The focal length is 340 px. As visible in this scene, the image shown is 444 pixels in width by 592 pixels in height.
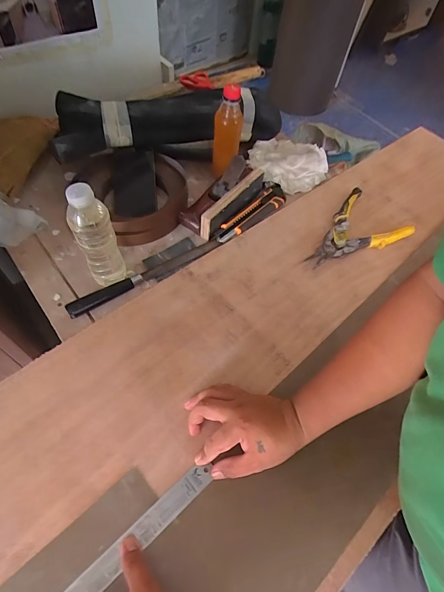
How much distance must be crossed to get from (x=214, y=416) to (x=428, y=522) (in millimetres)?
235

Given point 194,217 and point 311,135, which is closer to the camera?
point 194,217

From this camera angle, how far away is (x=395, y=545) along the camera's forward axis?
18.82 inches

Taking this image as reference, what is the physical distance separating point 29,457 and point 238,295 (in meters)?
0.367

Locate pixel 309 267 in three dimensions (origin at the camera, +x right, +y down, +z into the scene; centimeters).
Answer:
(15.5, -5.0, 60.6)

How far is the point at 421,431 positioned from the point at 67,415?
0.414 meters

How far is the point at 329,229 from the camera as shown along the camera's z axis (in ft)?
2.107

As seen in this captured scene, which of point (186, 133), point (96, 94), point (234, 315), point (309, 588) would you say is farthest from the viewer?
point (96, 94)

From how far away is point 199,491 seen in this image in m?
0.419

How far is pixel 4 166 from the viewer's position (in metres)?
0.639

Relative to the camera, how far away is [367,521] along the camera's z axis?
41.5 centimetres

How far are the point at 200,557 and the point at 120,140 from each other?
2.276 feet

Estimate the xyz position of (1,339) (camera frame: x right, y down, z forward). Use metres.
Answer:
(-0.376, 0.075, 0.580)

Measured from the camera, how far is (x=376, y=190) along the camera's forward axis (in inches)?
28.97

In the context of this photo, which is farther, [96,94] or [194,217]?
[96,94]

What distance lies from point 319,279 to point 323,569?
0.406m

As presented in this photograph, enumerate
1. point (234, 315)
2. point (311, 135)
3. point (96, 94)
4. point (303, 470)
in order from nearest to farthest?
point (303, 470), point (234, 315), point (96, 94), point (311, 135)

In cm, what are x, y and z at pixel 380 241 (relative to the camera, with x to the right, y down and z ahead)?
(29.4, -10.2, 63.3)

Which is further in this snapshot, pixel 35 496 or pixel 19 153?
pixel 19 153

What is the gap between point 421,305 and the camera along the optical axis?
0.369 metres

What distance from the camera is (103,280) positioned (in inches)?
22.07

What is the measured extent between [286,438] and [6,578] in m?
0.340

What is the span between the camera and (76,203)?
0.427 m
